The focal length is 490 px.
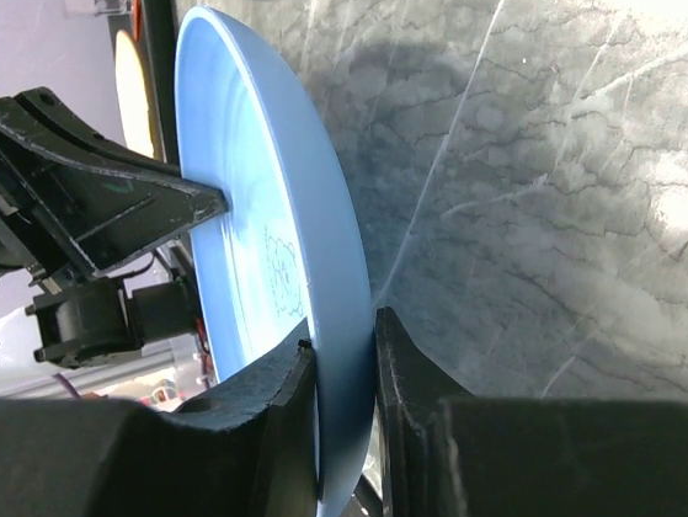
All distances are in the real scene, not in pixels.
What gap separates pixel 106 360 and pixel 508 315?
1.510 feet

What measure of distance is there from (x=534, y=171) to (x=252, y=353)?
188 mm

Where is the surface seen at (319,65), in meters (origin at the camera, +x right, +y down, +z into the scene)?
(-0.011, -0.088, 0.221)

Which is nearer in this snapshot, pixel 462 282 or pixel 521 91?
pixel 521 91

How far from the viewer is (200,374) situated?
61.9cm

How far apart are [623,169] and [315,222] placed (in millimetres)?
72

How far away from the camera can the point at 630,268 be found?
11.1 cm

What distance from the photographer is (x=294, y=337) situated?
0.369ft

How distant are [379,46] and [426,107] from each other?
0.035 meters

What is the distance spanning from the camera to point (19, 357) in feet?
1.504

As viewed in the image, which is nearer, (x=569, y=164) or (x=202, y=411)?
(x=202, y=411)

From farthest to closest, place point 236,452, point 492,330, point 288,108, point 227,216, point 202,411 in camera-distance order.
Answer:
point 227,216 → point 492,330 → point 288,108 → point 202,411 → point 236,452

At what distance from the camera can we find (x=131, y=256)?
27.4 cm

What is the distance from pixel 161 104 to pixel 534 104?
0.400 m

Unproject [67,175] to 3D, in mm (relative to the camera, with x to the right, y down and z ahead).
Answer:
(-145, -44, 260)

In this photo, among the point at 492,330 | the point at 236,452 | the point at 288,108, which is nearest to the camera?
the point at 236,452

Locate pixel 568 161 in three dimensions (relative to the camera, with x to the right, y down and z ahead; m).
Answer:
(0.057, -0.025, 0.120)

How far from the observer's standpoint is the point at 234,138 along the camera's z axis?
22.7cm

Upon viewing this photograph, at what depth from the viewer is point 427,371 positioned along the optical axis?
9.1 cm

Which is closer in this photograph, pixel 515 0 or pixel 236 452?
pixel 236 452

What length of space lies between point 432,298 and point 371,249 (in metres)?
0.043

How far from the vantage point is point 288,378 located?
0.088 metres

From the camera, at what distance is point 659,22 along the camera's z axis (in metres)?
0.095
